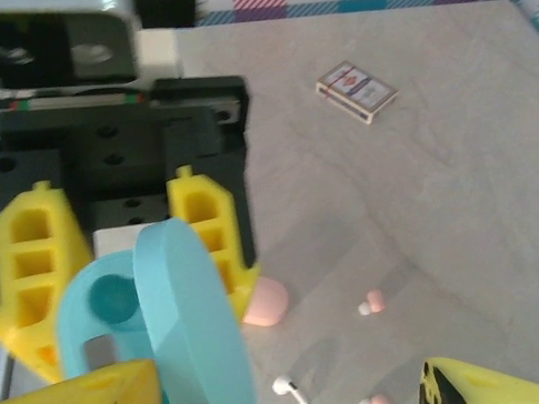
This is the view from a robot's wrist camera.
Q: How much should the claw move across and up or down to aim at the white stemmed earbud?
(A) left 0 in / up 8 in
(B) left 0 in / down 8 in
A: (B) left 0 in / down 8 in
